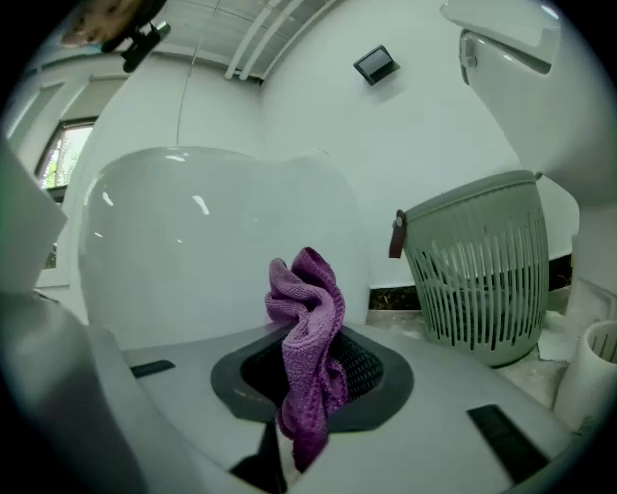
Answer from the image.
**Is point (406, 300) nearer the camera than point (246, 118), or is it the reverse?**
Point (406, 300)

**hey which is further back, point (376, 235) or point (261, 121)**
Point (261, 121)

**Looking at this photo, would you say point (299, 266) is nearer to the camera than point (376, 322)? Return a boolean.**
True

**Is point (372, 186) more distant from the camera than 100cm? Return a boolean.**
False

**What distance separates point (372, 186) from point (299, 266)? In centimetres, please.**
60.1cm

